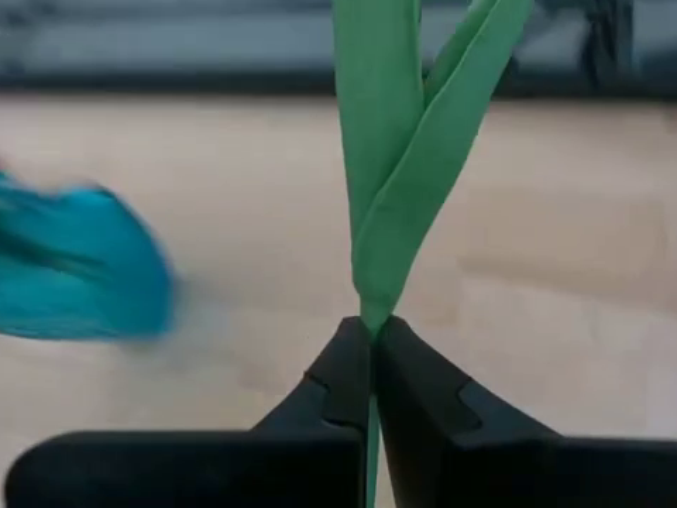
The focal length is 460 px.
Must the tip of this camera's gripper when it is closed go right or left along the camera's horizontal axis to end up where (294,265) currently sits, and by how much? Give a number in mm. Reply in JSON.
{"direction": "left", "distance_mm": 36}

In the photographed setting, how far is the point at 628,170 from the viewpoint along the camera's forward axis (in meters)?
0.268

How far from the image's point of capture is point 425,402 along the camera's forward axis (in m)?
0.067

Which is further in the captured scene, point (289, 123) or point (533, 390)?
point (289, 123)

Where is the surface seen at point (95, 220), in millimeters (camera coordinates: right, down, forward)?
(-116, -16, 214)

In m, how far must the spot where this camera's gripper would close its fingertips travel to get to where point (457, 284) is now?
0.155

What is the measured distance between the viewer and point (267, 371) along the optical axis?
0.821 feet

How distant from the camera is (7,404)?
0.263 metres

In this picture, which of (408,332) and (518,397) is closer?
(408,332)

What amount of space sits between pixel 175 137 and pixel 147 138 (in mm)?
22

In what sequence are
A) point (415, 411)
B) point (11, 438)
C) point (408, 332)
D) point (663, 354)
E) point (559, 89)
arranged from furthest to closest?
point (559, 89)
point (11, 438)
point (663, 354)
point (408, 332)
point (415, 411)

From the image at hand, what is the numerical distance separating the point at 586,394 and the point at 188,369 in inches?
8.33

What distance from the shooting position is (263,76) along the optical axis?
318 millimetres

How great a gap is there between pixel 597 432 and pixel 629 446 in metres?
0.225

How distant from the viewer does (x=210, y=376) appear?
0.831 ft

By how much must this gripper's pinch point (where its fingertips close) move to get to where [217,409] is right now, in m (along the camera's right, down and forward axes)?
(-0.075, 0.066, 0.137)

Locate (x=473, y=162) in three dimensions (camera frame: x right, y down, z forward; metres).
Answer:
(0.083, -0.056, 0.280)

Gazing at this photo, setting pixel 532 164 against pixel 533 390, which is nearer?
pixel 533 390

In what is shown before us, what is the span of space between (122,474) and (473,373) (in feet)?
0.737

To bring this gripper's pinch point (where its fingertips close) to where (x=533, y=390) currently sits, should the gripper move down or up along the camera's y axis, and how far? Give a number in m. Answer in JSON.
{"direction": "down", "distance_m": 0.050}

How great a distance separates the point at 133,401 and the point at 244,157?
0.542ft

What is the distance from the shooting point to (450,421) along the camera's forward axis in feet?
0.199

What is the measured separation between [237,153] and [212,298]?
0.332 feet

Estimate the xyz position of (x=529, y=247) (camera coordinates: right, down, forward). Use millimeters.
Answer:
(108, -4, 256)

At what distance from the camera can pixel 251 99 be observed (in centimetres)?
32.1

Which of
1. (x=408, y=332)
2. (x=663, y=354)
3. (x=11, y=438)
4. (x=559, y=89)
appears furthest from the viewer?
(x=559, y=89)

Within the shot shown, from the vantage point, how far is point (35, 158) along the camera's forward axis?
0.329m
